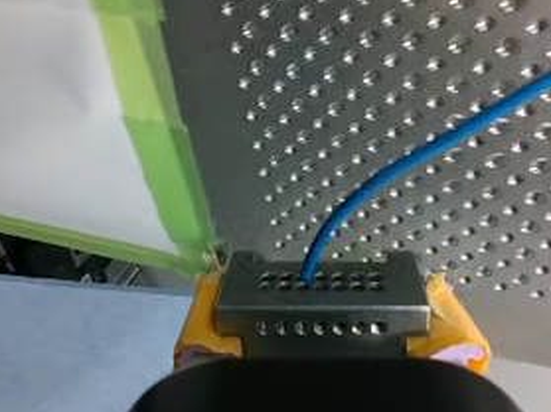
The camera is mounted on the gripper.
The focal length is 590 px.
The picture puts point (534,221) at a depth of 30 centimetres.
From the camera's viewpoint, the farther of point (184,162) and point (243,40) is point (184,162).
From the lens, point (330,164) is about 33 centimetres away.
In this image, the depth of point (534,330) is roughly 35 centimetres.
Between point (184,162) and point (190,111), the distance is 4 centimetres.
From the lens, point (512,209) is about 30 centimetres away.
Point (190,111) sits 35 centimetres from the camera.
